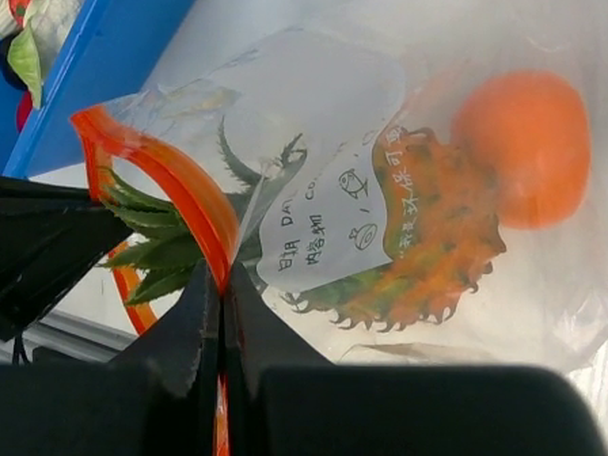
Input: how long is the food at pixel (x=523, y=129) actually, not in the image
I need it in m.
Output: 0.090 m
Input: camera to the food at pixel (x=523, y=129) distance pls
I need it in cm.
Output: 30.3 cm
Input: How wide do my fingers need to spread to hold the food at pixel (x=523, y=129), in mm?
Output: 60 mm
